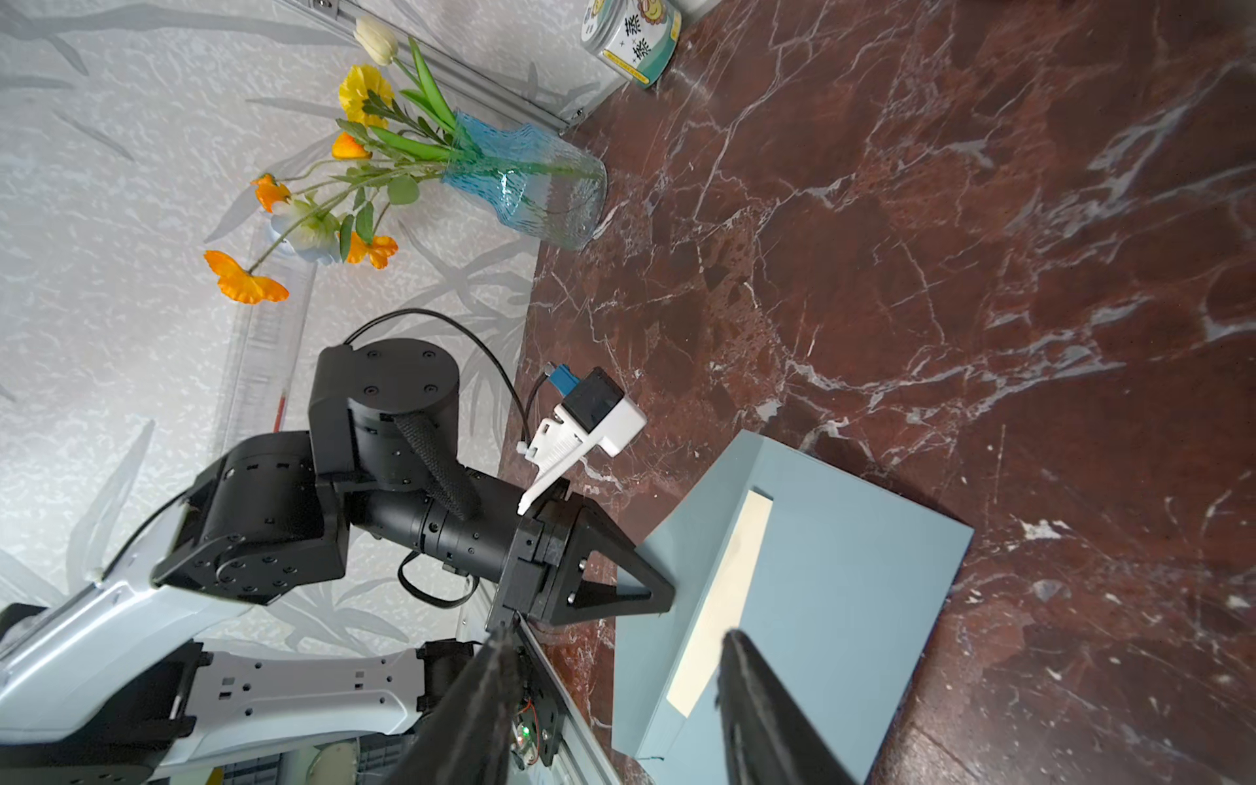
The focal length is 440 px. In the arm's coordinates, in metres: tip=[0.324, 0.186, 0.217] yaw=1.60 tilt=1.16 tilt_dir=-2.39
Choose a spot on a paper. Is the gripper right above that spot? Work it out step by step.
Paper: at (730, 587)
Spot straight below the gripper: (994, 593)
Gap right in the picture: about -0.117 m
Gap up in the picture: about -0.005 m
Picture right, in the arm's axes = (cos(yaw), sin(yaw)) = (cos(1.60), sin(1.60)) = (-0.029, 1.000)
Picture up, in the arm's axes = (-sin(yaw), cos(yaw)) = (-1.000, -0.029)
Move = gap right * picture right + gap up * picture up = -0.117 * (-0.029, 1.000) + (-0.005) * (-1.000, -0.029) = (0.008, -0.117) m
New position = tip + move = (0.324, 0.186) + (0.008, -0.117) = (0.332, 0.069) m
Length of the move = sqrt(0.008^2 + (-0.117)^2) = 0.117 m
Lined up (within 0.02 m)? 0.117 >= 0.02, so no
